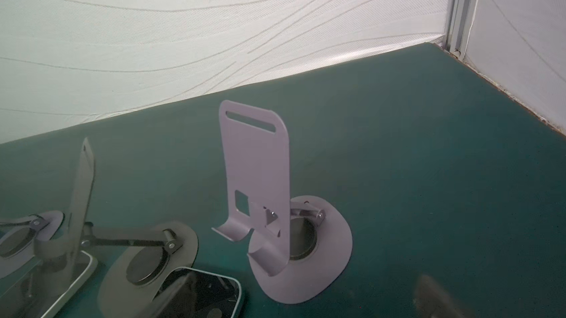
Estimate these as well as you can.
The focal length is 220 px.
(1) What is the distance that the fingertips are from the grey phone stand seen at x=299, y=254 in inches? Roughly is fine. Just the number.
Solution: 3
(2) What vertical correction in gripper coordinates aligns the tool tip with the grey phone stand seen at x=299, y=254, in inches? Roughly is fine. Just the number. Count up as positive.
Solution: -2
